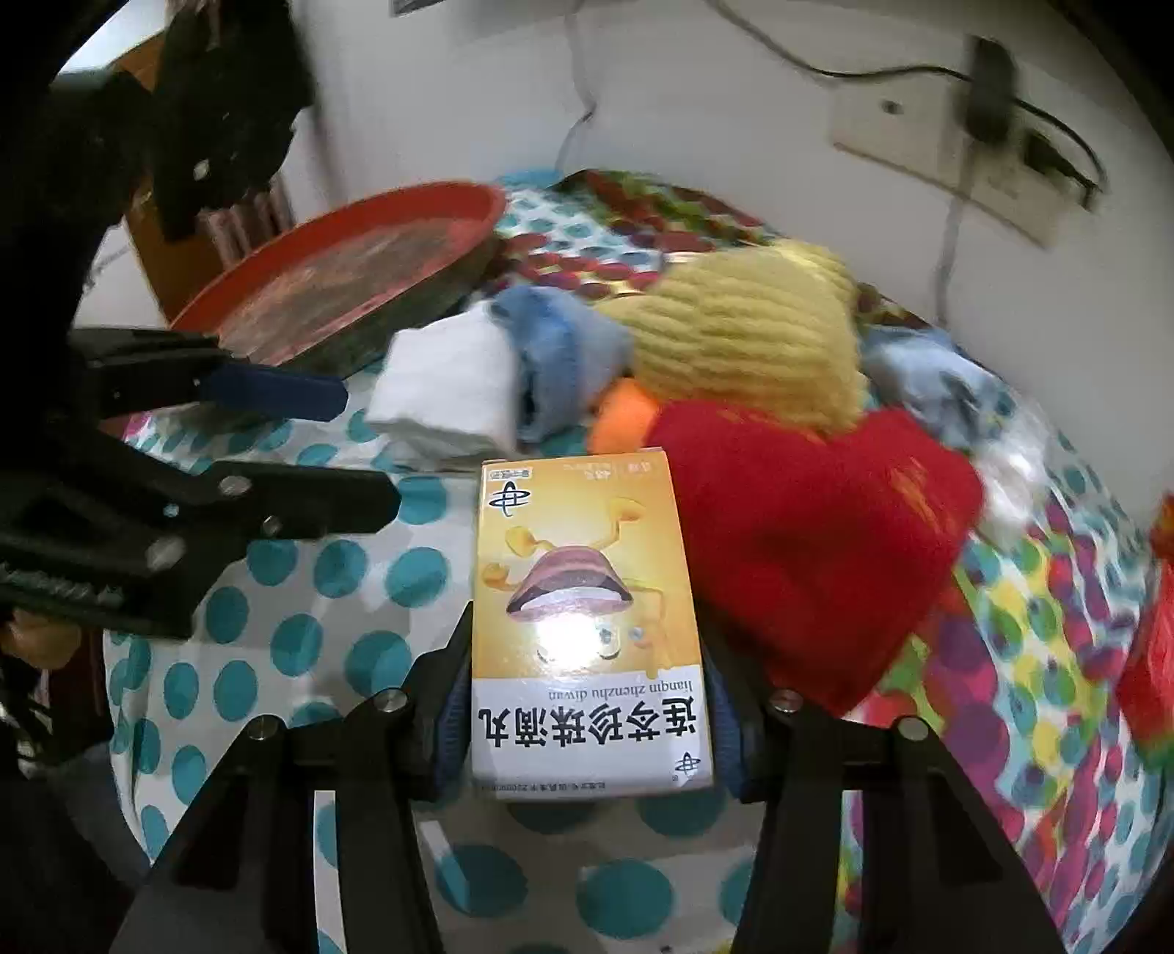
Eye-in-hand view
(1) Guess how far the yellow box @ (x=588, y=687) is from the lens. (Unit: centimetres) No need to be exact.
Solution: 9 cm
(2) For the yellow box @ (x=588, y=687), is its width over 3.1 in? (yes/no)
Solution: no
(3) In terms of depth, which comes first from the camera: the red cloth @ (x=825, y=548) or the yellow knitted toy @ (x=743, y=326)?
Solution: the red cloth
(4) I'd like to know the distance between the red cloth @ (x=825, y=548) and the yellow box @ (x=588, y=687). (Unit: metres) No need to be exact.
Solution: 0.06 m
